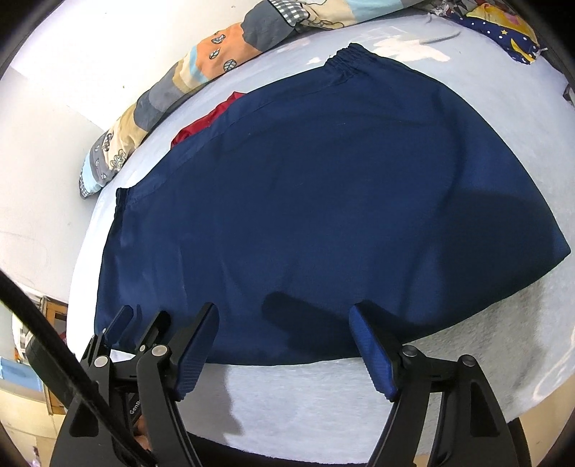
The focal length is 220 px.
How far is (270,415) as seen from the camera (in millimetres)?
123

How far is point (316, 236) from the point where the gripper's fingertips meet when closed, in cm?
4.7

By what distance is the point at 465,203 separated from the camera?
0.308 ft

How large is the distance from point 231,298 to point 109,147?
3.177ft

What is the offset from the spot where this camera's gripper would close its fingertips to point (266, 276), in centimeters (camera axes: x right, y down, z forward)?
(-1.4, -1.7, 1.8)

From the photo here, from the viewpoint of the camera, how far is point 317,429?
0.348ft

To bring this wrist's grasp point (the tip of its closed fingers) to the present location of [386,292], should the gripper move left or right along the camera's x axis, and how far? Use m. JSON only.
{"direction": "right", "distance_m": 0.054}

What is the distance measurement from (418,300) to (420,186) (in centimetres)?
6.6

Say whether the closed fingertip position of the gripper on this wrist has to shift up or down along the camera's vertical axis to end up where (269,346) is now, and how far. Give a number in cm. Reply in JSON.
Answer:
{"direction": "down", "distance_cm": 2.8}

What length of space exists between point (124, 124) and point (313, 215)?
89.2cm

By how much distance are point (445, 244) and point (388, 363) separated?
73 millimetres

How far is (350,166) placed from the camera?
0.138m

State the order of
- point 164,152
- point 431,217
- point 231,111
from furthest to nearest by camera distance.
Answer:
1. point 164,152
2. point 231,111
3. point 431,217

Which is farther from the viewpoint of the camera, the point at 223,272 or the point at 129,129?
the point at 129,129

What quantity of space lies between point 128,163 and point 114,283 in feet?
2.100

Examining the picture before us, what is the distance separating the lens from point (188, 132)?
0.314 m

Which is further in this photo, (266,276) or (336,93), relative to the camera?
(336,93)

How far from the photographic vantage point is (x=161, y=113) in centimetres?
56.1

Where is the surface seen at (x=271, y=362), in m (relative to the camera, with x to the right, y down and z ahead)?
(-0.009, 0.077, 0.134)

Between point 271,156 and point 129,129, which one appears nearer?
point 271,156

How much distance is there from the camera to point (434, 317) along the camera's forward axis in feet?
0.308

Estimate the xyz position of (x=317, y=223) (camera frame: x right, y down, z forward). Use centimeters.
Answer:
(2.1, -1.5, 13.9)

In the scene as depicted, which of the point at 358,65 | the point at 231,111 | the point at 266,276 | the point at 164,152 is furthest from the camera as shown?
the point at 164,152

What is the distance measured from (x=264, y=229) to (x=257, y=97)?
0.668 feet

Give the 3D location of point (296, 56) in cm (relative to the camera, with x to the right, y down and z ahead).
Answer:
(2.2, -38.0, 32.1)

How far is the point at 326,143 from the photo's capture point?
154 mm

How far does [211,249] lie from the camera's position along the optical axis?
18.1 cm
